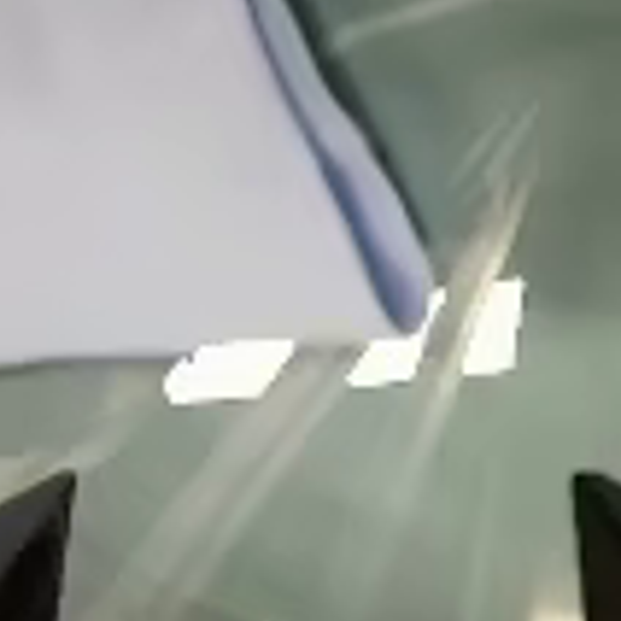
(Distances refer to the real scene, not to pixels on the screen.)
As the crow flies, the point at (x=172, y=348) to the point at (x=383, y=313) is 4.8 centimetres.
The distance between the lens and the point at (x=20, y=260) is 24.2 centimetres.
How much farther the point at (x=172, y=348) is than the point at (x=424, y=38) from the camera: 6.9 centimetres.
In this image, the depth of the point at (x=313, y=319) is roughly 21.5 centimetres.
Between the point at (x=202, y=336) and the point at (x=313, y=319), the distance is 2.6 centimetres.
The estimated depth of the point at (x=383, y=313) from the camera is 20.6 centimetres.
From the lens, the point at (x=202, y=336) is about 23.1 centimetres away.
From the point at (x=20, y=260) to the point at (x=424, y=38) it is 10.2 centimetres.
